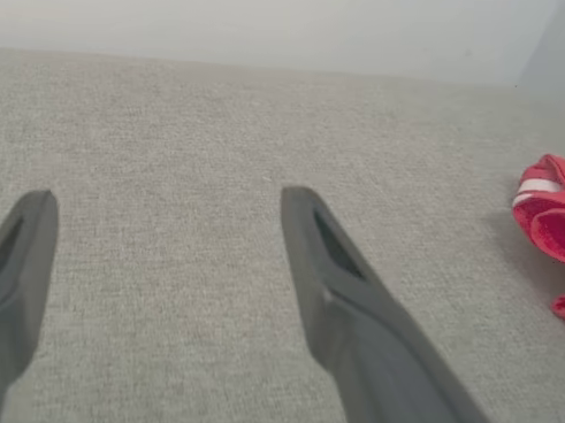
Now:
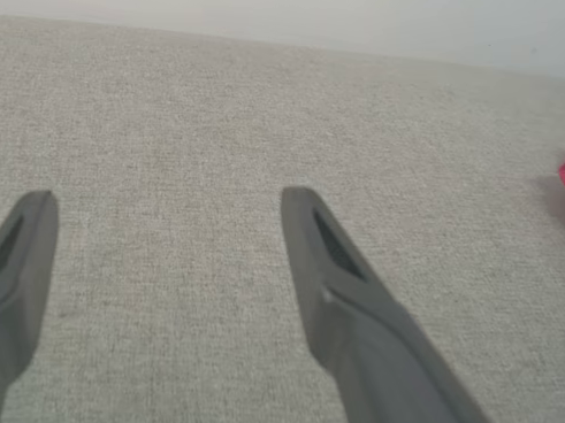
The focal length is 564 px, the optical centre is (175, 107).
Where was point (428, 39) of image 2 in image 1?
[364, 47]
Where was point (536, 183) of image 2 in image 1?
[488, 222]
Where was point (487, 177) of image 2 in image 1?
[437, 219]
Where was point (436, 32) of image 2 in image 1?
[372, 40]
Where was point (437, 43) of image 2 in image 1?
[373, 50]
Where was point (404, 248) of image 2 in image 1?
hidden
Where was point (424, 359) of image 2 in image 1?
on the gripper
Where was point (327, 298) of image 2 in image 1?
on the gripper
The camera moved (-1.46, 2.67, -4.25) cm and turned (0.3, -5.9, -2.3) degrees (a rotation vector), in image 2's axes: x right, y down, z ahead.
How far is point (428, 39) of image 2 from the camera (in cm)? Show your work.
In image 1: (364, 47)
Lens distortion: small
With the camera's turn undone = (364, 47) rotated by (-0.3, 5.9, 2.3) degrees = (433, 57)
Shift in y = 57 - 39 = 18 px
Pixels from centre = 57 - 107 = -50 px
Depth = (focal length · move down - pixels from centre · move ahead) / shift = (564 · 2.67 - (-50) · (-4.25)) / 18 = (1505.88 - 212.5) / 18 = 1293.38 / 18 = 71.9 cm
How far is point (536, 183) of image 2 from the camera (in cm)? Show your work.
In image 1: (488, 222)
Lens distortion: too large to triangulate
Depth by eye ≈ 32.4 cm
